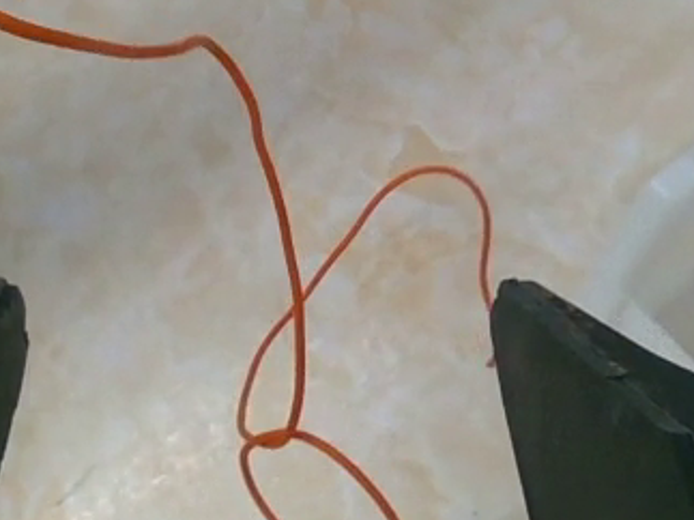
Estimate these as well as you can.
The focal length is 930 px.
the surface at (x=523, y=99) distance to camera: 38 cm.
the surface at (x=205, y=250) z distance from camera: 40 cm.
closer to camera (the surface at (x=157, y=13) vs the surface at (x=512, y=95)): The surface at (x=512, y=95).
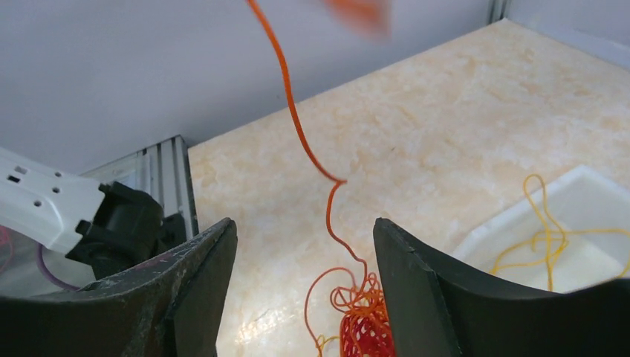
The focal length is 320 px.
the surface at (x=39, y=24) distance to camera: 45 cm.
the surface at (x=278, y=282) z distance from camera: 39 cm.
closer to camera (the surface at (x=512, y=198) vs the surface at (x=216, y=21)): The surface at (x=512, y=198).
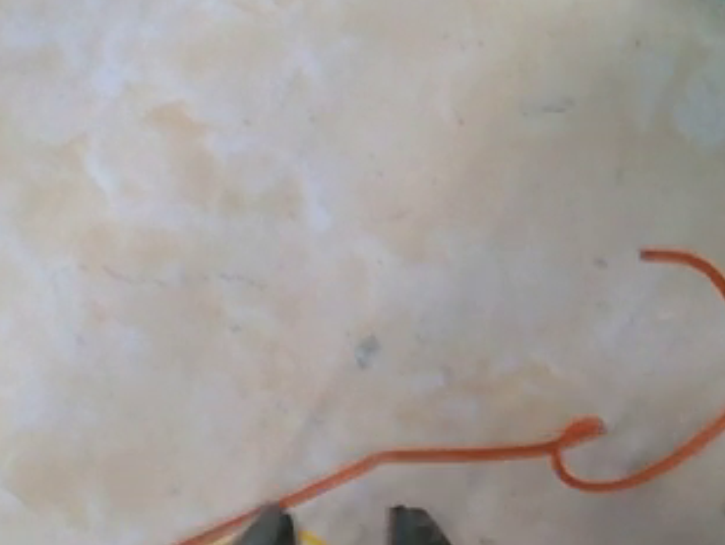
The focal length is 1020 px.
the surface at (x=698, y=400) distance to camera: 19 cm.
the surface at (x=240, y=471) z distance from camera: 23 cm.
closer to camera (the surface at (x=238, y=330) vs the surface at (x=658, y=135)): The surface at (x=658, y=135).
